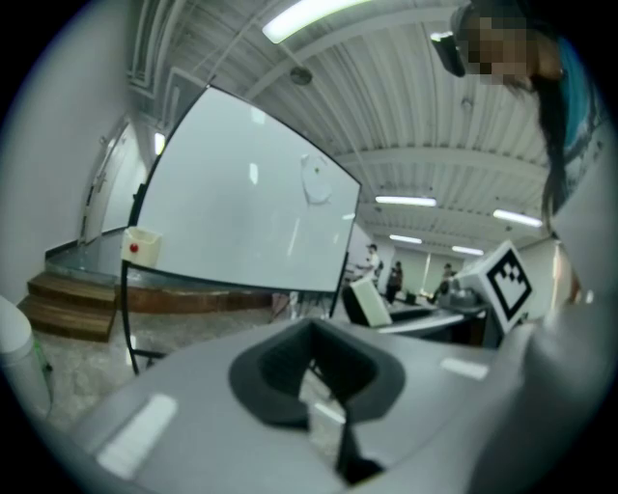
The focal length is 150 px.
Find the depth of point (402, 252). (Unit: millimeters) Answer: 4918 mm
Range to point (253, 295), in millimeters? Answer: 2063 mm
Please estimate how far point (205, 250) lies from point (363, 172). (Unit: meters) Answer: 3.016 m
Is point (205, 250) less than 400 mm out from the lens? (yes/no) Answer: no
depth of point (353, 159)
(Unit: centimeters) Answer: 220.9 cm
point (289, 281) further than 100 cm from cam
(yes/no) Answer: no
